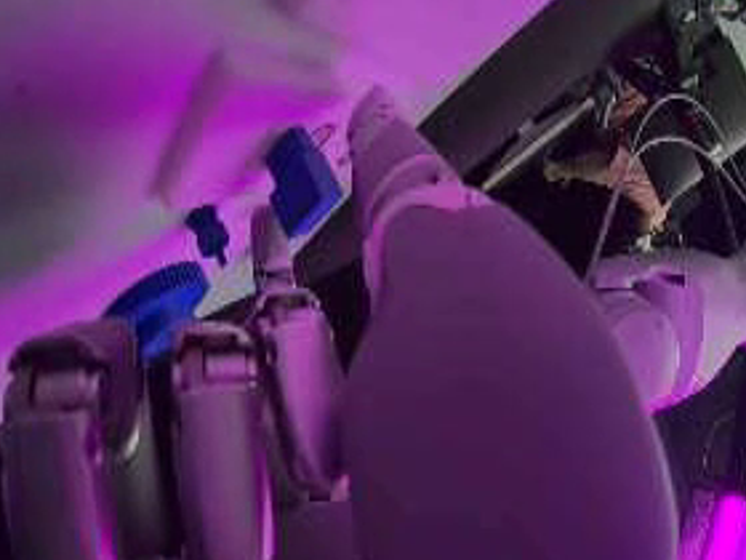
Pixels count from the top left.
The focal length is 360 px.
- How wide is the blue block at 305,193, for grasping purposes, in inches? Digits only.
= 0.9
